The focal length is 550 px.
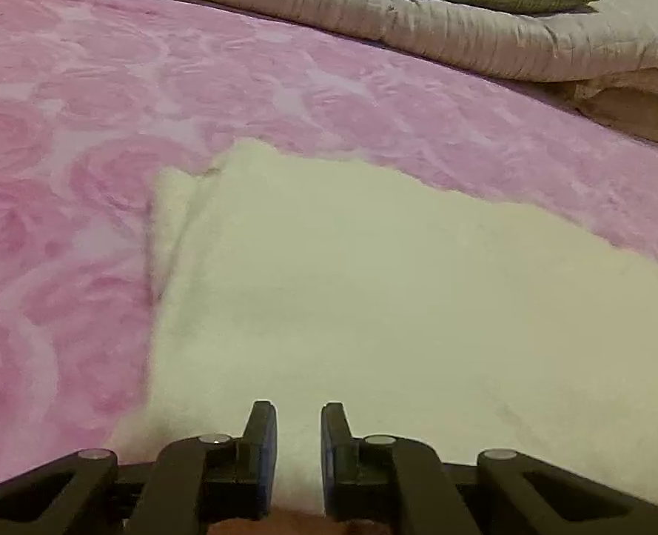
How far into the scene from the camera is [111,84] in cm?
46.1

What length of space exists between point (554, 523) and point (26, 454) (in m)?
0.189

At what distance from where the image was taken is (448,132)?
24.96 inches

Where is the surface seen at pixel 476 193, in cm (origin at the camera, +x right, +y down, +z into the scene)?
(14.8, -7.4, 52.9)

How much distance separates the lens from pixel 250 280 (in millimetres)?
254

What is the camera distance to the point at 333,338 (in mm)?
241

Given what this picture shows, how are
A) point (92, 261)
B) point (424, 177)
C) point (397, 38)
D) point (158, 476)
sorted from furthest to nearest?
point (397, 38), point (424, 177), point (92, 261), point (158, 476)

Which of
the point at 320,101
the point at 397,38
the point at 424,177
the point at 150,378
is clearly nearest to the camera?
the point at 150,378

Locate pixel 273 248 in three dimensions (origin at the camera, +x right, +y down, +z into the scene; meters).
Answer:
(-0.029, -0.010, 0.281)

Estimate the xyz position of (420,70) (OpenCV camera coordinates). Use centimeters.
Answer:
(14.0, -29.8, 78.2)

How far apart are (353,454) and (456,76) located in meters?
0.822

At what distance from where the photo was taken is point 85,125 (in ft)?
1.289

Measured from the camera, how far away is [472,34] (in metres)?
0.832

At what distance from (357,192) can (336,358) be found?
162 mm

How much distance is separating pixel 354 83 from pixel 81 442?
569mm

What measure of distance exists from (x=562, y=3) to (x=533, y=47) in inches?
5.80

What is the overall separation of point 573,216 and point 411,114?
0.745ft

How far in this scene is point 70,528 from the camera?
62 mm

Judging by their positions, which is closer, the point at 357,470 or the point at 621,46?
the point at 357,470

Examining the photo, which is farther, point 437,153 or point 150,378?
point 437,153

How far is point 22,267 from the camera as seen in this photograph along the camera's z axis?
25.2cm

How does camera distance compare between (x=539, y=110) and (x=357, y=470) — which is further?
(x=539, y=110)

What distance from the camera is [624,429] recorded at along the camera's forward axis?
254 millimetres
